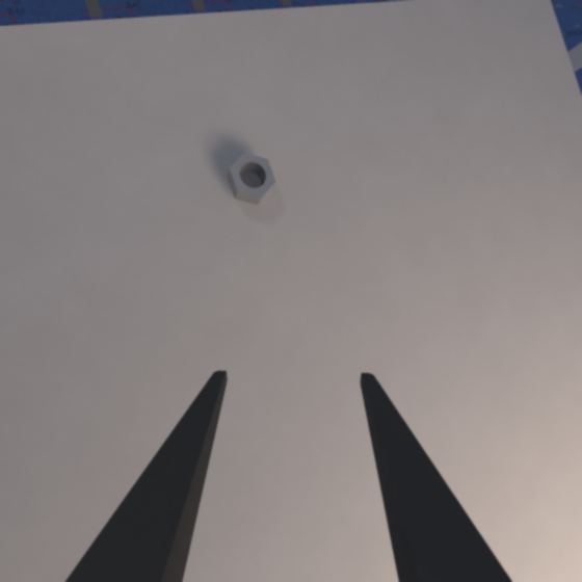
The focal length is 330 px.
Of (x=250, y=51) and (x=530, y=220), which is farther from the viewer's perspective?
(x=530, y=220)

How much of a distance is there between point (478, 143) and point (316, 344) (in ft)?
1.089

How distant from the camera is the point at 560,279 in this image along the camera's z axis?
44.7cm

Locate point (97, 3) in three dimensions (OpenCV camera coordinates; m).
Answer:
(-0.682, -1.012, 1.179)

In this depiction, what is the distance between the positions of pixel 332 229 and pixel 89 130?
0.783 feet

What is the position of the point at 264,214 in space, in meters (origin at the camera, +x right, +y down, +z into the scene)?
(-0.026, -0.076, 0.332)

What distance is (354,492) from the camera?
33.5 centimetres

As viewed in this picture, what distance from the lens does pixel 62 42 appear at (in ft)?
0.955

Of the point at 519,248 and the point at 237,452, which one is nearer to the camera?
the point at 237,452

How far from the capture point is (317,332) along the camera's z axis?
33.8cm

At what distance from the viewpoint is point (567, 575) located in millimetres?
407

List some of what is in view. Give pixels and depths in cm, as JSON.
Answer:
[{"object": "nut", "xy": [256, 168], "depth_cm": 32.3}]

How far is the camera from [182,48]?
1.056 feet

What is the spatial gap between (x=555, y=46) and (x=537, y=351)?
440 millimetres

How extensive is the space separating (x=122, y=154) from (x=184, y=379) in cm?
20.8

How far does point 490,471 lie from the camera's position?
38.6 centimetres

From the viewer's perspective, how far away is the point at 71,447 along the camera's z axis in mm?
268

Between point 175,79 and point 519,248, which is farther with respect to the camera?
point 519,248
